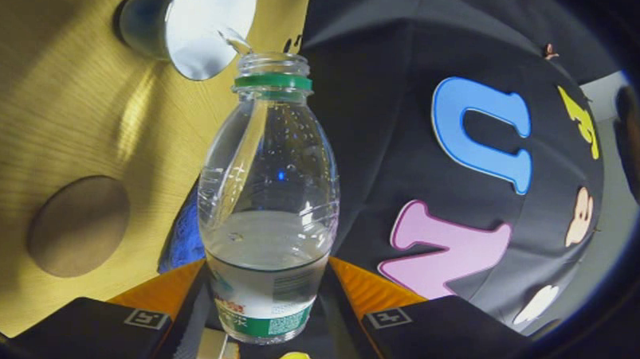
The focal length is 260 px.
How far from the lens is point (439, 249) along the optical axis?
19.31 inches

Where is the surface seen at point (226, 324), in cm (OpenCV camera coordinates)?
(-4.6, 9.3, 11.3)

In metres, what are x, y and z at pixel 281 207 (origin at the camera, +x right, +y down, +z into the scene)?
(-0.014, 0.011, 0.090)

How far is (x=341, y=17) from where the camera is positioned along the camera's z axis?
0.418 meters

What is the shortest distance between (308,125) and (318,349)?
57.4cm

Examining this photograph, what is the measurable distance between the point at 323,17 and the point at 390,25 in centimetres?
13.9

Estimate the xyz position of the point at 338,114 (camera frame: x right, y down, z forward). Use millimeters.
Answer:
(40, -145, 487)

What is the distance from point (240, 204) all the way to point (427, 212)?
0.496 metres

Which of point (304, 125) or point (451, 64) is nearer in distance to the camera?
point (304, 125)

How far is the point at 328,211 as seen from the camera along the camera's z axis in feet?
0.329

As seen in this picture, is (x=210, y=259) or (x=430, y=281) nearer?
(x=210, y=259)

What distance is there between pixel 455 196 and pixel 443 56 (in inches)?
13.12

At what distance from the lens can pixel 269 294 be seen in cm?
9.8

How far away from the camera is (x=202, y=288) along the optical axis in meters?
0.100

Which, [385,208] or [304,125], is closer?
[304,125]

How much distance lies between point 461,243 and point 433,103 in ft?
1.112

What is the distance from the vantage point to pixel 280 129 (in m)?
0.091

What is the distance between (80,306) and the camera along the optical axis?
0.158 ft

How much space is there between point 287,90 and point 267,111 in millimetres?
12

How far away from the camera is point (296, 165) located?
9.1 centimetres

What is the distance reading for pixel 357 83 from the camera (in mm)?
463
